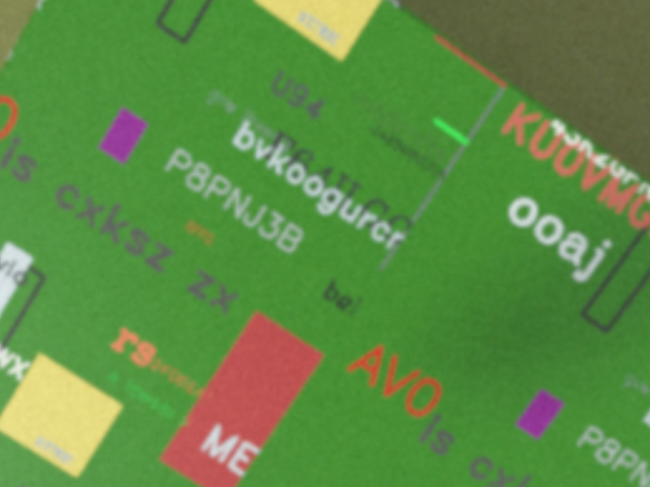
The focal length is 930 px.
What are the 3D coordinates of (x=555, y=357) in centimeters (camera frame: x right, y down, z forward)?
(4.0, 2.0, 16.2)

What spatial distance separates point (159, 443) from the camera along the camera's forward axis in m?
0.164

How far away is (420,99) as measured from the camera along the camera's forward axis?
6.27 inches

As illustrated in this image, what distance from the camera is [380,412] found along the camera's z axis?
0.534 feet

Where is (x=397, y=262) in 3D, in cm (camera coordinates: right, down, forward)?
(1.3, 0.4, 16.1)

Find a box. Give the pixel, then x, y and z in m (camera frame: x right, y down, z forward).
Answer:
(304,445), at (-0.004, 0.036, 0.163)

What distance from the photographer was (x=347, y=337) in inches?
6.38

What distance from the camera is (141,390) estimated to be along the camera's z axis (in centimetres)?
16.3

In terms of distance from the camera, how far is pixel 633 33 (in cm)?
21.3

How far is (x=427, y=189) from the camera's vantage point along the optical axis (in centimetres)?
16.0

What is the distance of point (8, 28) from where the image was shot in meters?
0.216
